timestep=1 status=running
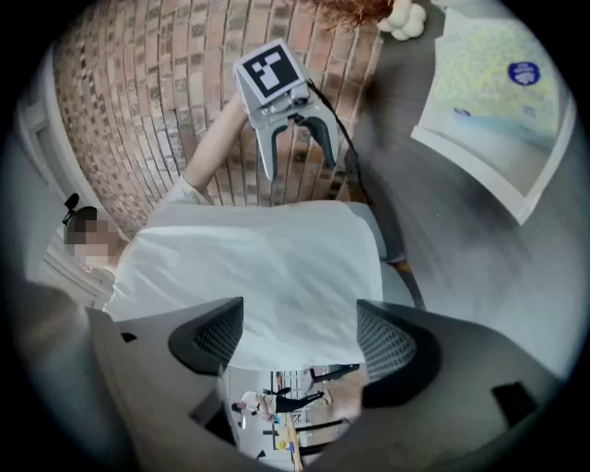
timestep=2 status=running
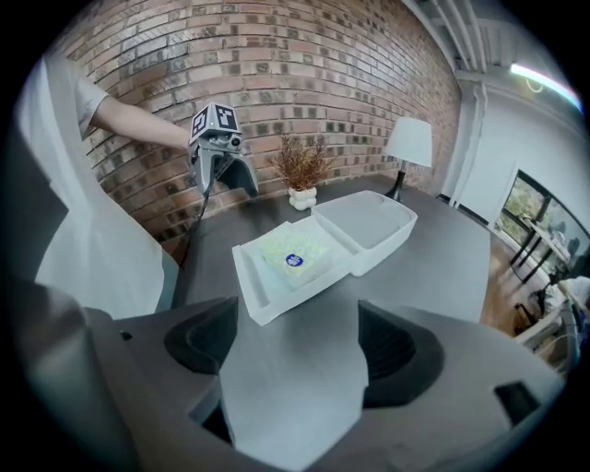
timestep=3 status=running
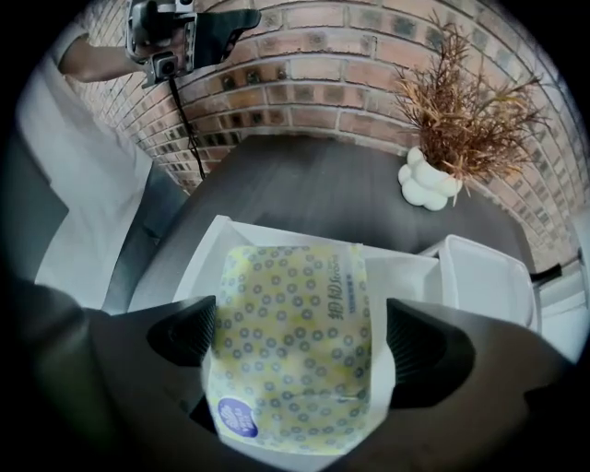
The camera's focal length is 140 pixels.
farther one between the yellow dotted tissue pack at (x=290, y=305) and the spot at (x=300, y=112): spot at (x=300, y=112)
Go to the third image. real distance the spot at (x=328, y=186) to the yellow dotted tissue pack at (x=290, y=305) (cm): 19.8
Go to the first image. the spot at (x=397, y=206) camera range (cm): 26.6
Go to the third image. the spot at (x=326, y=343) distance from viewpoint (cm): 7.6
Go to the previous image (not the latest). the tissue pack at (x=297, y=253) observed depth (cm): 23.7
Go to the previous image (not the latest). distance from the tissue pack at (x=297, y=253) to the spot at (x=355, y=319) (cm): 16.6
